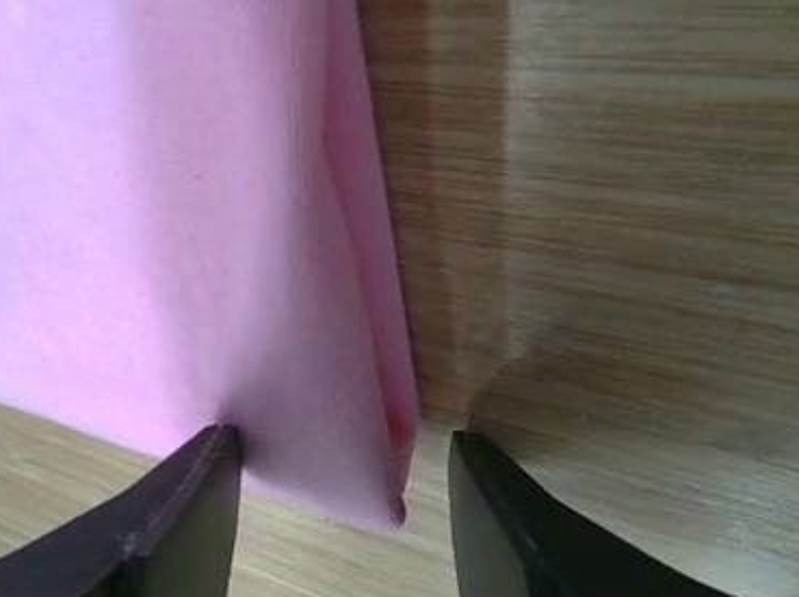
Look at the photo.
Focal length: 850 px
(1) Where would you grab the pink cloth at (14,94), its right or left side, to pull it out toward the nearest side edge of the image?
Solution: left
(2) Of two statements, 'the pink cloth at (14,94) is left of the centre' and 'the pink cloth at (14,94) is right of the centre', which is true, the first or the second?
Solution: the first
